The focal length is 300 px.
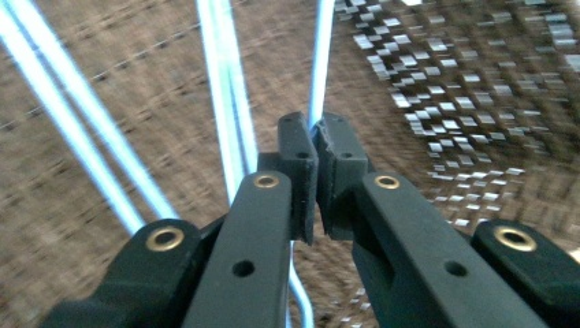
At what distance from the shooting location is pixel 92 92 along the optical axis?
145 mm

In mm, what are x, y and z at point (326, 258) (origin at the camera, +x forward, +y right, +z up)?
(185, 24, -60)

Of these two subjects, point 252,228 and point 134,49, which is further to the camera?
point 134,49

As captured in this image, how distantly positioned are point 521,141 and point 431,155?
0.205 ft

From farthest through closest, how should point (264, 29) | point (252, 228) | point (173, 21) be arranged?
point (264, 29)
point (173, 21)
point (252, 228)

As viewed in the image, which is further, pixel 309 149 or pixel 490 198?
pixel 490 198

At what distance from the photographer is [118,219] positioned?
142 mm

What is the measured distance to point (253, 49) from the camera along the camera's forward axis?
7.28 inches

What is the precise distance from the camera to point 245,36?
0.602 ft

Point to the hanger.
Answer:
(320,75)

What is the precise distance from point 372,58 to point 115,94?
170mm

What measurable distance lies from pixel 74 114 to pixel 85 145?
0.016 metres

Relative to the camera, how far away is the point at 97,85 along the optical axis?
14.6 centimetres

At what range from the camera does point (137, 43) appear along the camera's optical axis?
0.156 m

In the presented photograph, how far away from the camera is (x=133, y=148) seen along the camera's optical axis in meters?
0.149

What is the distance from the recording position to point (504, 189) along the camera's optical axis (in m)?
0.181

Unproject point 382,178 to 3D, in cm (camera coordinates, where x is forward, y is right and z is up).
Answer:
(8.2, 2.6, -0.4)

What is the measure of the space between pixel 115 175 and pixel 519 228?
0.158 metres
